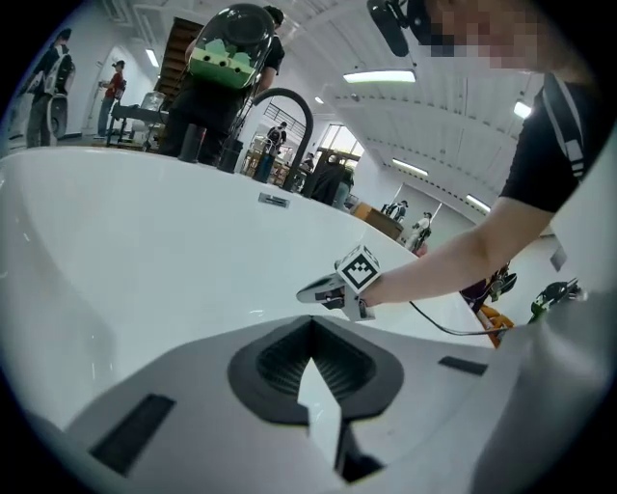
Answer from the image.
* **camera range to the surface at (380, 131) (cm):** 287.7
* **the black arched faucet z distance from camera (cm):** 32.9
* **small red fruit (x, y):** not found
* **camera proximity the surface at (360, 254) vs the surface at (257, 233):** surface at (360, 254)
